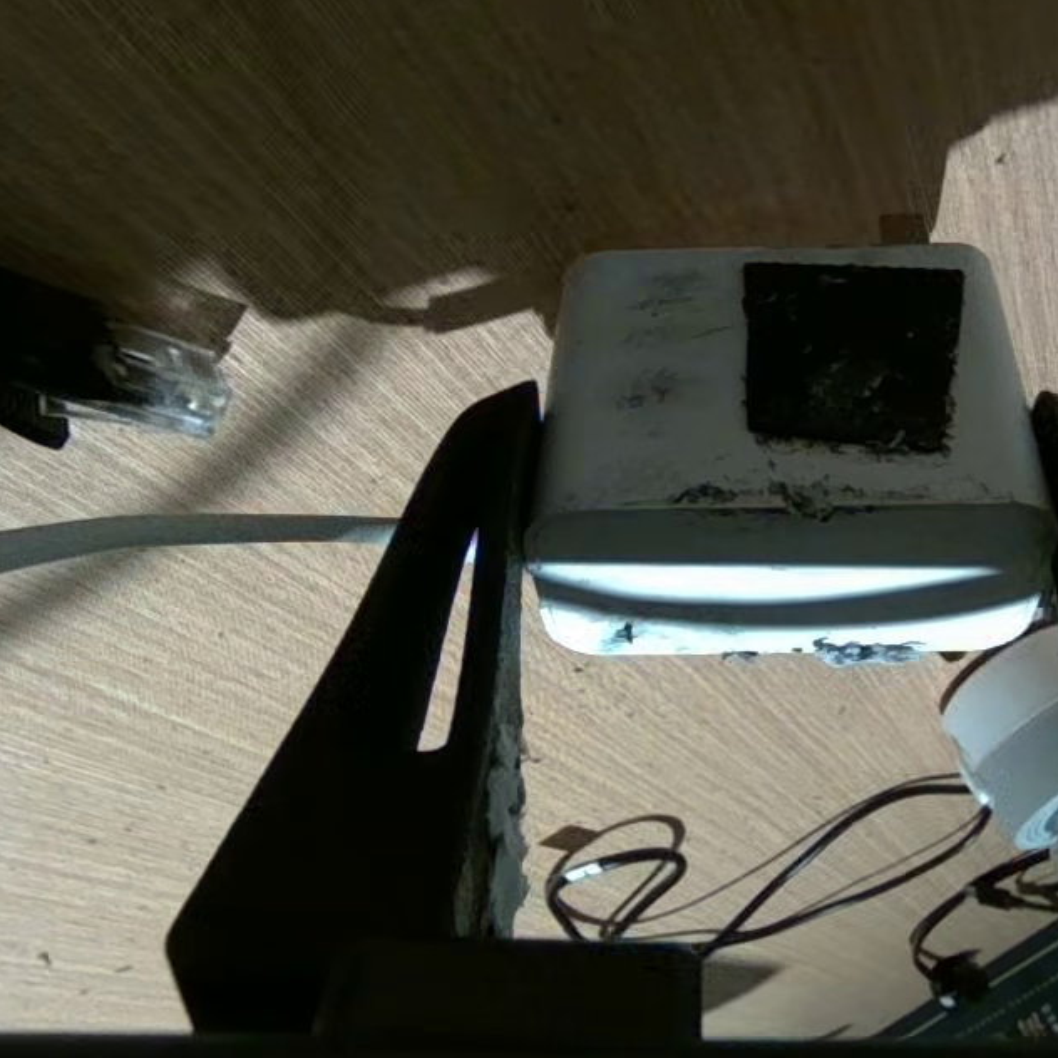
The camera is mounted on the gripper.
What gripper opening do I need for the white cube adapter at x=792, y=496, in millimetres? 54 millimetres
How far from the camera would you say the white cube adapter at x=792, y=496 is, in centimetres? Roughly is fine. 11 centimetres
